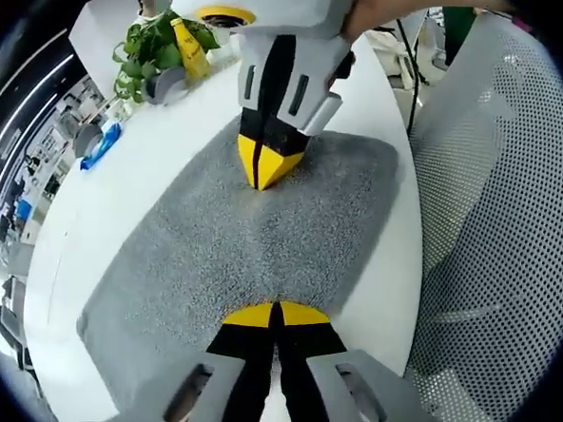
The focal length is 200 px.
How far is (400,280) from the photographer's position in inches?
4.55

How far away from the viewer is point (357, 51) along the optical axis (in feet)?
1.164

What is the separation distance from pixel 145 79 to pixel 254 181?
529mm

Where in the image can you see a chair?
[499,218]

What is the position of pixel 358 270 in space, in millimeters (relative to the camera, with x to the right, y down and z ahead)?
(52, 40, 125)

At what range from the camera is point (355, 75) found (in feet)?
0.899

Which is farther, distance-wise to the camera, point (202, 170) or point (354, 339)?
point (202, 170)

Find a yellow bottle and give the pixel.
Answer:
[189,45]

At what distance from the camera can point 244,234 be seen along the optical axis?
152mm

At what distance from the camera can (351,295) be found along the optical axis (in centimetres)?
11.9

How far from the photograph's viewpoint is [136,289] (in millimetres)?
141

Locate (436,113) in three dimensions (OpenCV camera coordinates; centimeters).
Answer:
(16.1, -10.2, 14.5)

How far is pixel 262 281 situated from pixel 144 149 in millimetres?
326

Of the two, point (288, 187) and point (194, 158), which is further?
point (194, 158)

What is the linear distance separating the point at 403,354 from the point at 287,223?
13.0 centimetres

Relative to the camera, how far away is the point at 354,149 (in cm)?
18.1

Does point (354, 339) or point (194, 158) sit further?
point (194, 158)

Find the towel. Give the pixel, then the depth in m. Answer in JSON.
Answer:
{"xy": [223, 237], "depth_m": 0.154}

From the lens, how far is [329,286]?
4.78 inches

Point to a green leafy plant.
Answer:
[148,48]

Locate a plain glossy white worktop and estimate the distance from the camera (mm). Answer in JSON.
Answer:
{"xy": [129, 191], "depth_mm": 233}

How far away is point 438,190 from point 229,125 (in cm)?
24.9
